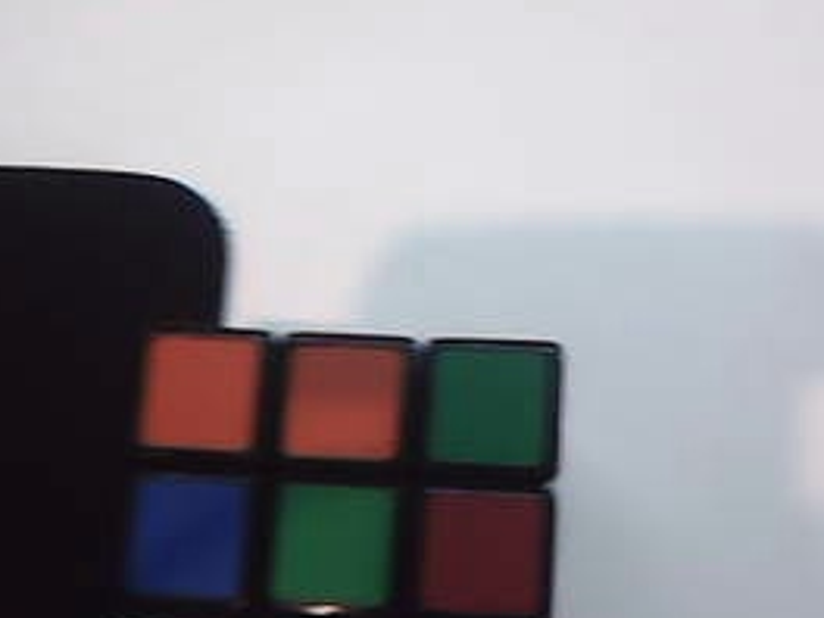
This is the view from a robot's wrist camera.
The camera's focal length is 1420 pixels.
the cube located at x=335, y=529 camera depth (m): 0.19
